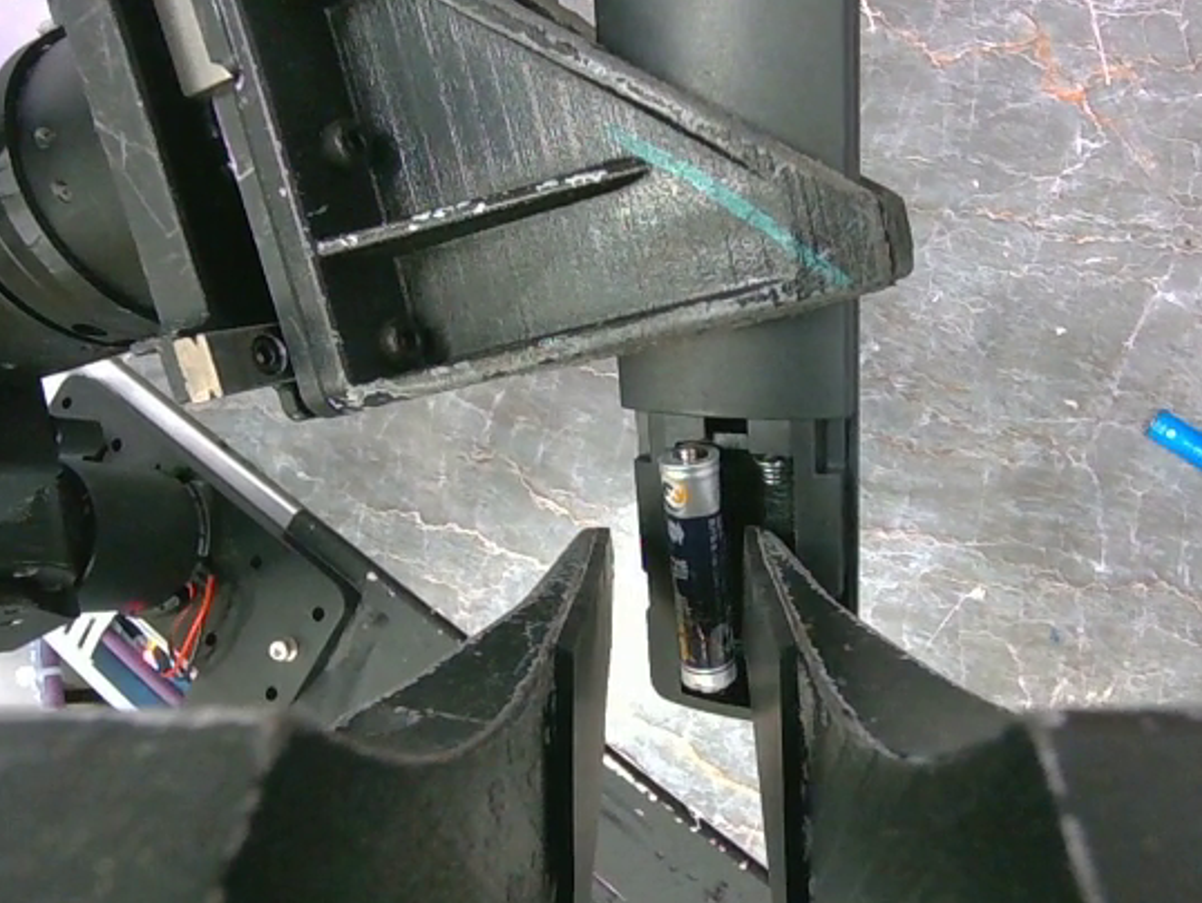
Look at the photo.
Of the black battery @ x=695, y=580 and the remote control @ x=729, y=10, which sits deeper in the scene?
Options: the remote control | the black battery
the black battery
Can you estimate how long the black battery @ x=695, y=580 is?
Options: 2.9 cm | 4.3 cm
4.3 cm
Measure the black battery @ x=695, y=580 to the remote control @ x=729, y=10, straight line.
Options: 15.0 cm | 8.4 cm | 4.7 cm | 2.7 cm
8.4 cm
